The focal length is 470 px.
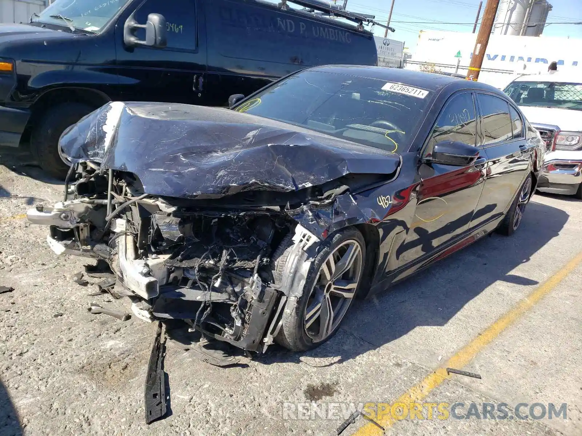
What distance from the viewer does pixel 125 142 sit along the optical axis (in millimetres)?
2822

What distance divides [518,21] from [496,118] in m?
42.7

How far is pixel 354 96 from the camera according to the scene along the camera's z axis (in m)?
3.92

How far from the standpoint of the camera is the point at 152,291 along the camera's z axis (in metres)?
2.45

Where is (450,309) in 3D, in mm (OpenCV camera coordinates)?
(1318, 751, 3887)

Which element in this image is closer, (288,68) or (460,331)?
(460,331)

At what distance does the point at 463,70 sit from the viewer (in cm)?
3603

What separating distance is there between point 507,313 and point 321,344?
185 cm

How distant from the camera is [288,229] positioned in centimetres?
276

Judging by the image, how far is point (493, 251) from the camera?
213 inches

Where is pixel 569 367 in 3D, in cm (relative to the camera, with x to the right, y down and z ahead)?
(193, 103, 326)

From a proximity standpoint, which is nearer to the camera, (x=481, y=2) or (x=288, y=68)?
(x=288, y=68)

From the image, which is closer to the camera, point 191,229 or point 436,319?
point 191,229

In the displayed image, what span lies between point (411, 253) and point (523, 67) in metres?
33.3

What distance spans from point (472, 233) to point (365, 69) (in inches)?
74.5

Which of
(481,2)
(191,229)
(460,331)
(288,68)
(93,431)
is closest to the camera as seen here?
(93,431)

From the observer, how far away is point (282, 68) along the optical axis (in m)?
7.35

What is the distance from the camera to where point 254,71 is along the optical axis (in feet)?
22.8

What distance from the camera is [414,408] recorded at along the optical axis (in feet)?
8.73

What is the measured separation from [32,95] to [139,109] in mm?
2542

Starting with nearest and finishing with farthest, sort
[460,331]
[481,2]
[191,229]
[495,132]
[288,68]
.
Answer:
[191,229] < [460,331] < [495,132] < [288,68] < [481,2]

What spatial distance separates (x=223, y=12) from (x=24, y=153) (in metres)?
3.24

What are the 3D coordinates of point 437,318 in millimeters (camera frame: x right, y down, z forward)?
(1151, 789, 3697)
